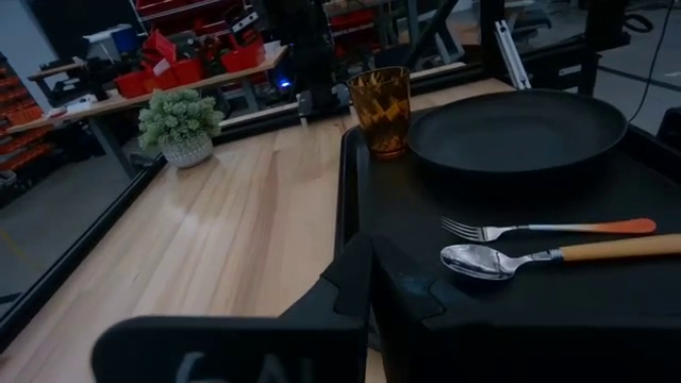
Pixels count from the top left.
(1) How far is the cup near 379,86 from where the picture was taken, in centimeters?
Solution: 46.9 cm
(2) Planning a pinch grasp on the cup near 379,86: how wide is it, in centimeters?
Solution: 7.7 cm
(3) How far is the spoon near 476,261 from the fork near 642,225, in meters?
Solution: 0.151 m
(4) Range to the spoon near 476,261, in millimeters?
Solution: 296 mm
